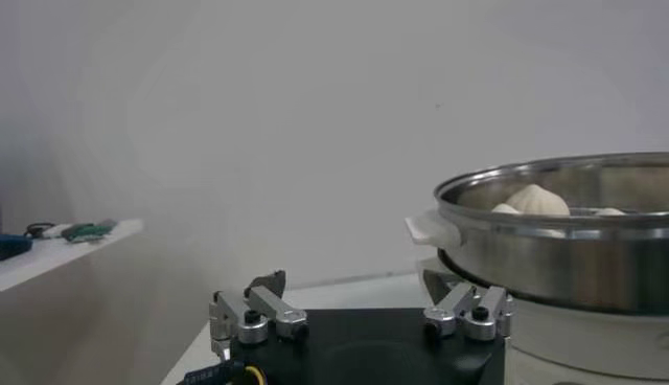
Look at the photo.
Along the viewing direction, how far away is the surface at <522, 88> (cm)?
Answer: 63.1
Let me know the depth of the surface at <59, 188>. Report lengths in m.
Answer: 0.721
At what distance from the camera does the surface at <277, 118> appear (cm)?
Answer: 66.8
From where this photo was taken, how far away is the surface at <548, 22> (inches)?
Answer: 23.9
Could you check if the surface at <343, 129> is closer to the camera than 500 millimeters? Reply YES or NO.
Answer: NO
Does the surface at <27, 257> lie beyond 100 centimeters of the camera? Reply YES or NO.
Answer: NO
